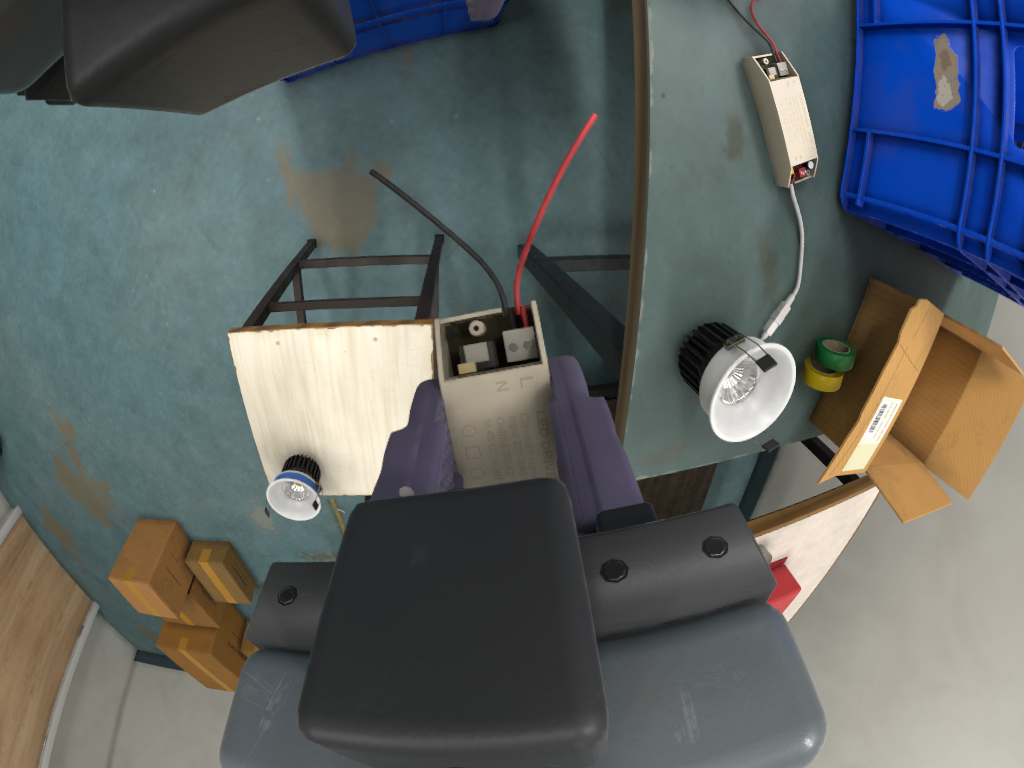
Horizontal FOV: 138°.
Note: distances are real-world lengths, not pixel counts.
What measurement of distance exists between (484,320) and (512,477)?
5.9cm

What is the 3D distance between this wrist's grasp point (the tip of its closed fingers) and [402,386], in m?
0.454

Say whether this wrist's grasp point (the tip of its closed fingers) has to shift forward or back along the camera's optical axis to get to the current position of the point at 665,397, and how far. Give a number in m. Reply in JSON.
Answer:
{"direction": "forward", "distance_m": 0.213}

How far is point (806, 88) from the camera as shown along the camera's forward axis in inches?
9.52

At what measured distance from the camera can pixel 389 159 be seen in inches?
35.47

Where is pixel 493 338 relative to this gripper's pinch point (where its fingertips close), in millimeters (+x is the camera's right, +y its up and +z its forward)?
(-3, 23, 0)

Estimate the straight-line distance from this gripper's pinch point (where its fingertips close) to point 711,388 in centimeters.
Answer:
19.9

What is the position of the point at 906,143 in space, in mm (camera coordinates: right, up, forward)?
(333, 203, 206)

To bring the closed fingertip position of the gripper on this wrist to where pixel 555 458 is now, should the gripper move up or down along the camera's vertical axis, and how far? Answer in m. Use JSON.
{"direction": "down", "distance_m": 0.020}

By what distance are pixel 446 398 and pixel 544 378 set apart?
34 mm

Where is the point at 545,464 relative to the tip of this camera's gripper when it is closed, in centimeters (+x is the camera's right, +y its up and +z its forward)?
(1.5, -2.2, -1.5)

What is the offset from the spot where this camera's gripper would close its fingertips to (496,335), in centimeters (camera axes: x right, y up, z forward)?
(-0.2, 2.4, 0.0)

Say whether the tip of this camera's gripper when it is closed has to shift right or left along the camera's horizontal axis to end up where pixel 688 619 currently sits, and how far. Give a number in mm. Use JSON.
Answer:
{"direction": "right", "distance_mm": 31}

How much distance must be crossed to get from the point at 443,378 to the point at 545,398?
0.114 ft

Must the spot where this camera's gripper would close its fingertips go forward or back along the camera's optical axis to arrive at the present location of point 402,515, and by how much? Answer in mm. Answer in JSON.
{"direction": "back", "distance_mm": 105}

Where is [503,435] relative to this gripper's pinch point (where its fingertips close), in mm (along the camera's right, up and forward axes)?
(1, -12, -15)

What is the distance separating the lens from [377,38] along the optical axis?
2.217 feet

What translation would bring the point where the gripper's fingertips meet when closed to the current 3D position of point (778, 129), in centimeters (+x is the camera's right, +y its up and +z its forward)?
(21.0, 20.2, 8.4)

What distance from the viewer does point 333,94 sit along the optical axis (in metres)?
0.790

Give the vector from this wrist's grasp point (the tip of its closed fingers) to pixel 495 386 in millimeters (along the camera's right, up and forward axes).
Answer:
(-2, 5, -17)
